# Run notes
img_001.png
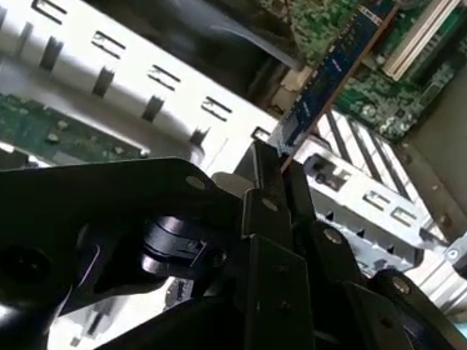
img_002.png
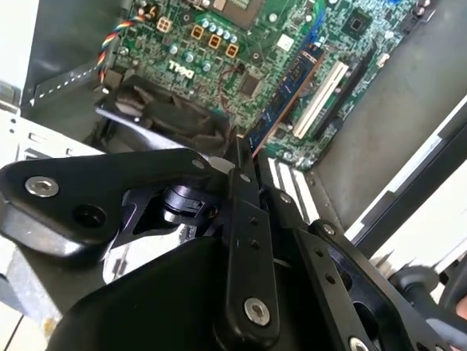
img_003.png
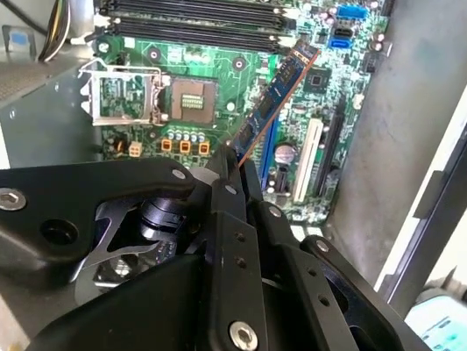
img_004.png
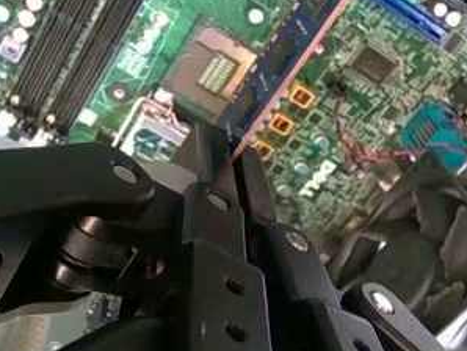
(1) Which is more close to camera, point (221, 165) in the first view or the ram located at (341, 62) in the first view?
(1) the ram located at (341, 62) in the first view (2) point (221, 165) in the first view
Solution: 1
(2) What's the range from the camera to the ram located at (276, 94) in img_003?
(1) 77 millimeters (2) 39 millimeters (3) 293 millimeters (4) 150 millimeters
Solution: 4
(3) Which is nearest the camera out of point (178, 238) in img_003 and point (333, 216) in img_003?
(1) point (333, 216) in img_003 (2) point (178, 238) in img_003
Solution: 2
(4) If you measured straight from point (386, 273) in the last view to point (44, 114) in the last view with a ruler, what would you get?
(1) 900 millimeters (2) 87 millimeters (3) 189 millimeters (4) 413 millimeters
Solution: 3
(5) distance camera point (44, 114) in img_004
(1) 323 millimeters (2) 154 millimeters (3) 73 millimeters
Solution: 1
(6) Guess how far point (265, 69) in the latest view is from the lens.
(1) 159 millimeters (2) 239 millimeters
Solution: 1
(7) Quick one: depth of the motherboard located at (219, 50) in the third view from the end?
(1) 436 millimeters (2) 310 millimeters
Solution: 2
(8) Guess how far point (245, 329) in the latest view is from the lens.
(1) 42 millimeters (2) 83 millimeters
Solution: 2
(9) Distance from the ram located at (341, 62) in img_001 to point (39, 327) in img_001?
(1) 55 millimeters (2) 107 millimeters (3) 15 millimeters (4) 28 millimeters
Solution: 2
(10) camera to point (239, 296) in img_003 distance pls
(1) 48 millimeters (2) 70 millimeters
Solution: 2
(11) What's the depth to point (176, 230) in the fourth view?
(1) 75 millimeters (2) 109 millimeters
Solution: 2
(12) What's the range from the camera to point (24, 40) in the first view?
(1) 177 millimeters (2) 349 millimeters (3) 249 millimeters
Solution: 2
